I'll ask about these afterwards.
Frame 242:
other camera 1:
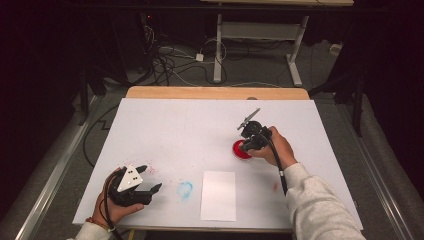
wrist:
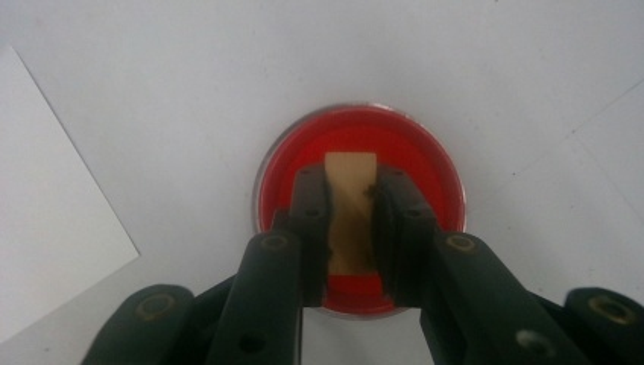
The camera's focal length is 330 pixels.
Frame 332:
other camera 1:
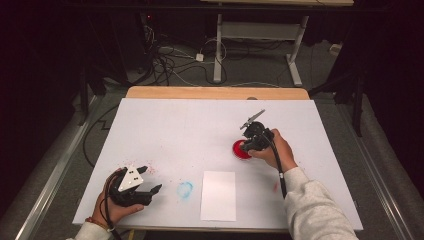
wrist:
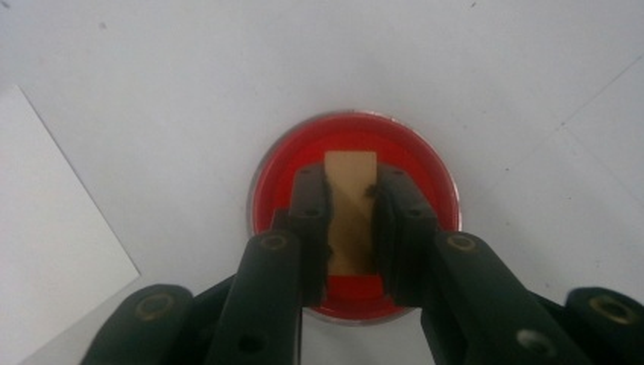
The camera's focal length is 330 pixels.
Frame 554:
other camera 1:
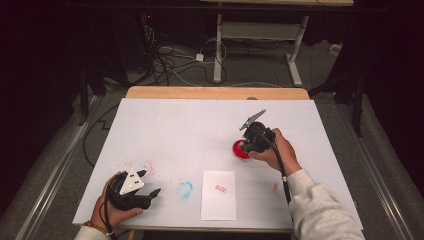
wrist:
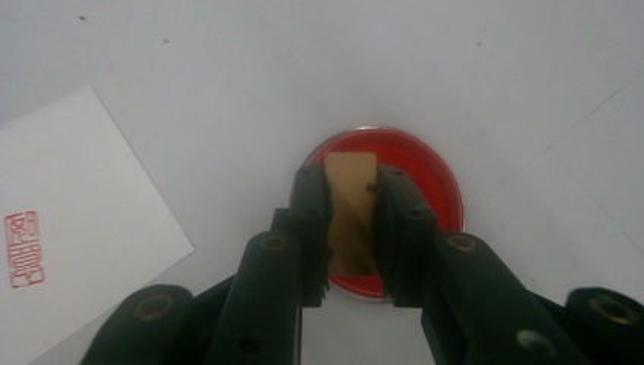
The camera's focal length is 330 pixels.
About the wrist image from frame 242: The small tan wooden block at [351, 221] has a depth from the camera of 10 centimetres.
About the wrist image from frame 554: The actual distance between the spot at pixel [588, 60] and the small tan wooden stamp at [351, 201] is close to 19 centimetres.
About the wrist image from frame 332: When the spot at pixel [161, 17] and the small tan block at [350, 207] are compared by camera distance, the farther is the spot at pixel [161, 17].
